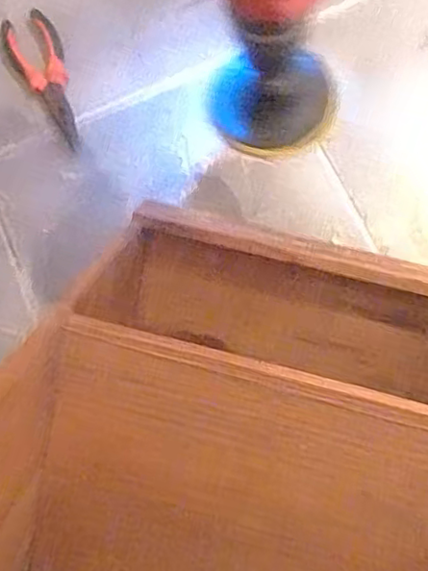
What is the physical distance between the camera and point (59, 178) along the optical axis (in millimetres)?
584

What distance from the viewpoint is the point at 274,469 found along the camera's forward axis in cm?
33.6

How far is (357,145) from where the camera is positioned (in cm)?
57.7

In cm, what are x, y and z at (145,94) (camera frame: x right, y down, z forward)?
(-6.8, -18.9, 59.1)

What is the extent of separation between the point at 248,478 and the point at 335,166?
32.8 centimetres

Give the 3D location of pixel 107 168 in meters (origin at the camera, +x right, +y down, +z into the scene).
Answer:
(-0.101, -0.112, 0.583)

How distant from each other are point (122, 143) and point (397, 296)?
29.2 centimetres

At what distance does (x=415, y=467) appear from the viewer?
0.33 meters

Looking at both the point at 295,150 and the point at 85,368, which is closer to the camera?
the point at 85,368

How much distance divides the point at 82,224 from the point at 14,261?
2.70 inches

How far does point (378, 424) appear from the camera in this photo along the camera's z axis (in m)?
0.32

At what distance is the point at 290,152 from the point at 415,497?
0.690ft

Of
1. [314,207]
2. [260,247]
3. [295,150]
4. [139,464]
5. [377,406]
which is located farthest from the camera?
[314,207]

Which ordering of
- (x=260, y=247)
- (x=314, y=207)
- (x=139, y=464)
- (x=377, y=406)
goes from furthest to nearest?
(x=314, y=207)
(x=260, y=247)
(x=139, y=464)
(x=377, y=406)

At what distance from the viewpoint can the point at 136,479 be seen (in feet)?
1.16

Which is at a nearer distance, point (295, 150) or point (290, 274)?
point (295, 150)

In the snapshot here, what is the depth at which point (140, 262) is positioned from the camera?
0.48 meters

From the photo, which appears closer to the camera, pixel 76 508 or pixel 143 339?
pixel 143 339

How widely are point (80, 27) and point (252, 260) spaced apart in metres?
0.32

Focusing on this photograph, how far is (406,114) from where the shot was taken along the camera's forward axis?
57.8 cm

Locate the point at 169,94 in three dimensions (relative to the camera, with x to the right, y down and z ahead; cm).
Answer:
(-4.4, -18.9, 59.0)

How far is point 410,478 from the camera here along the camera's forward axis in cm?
32.8

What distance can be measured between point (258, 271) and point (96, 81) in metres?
0.27
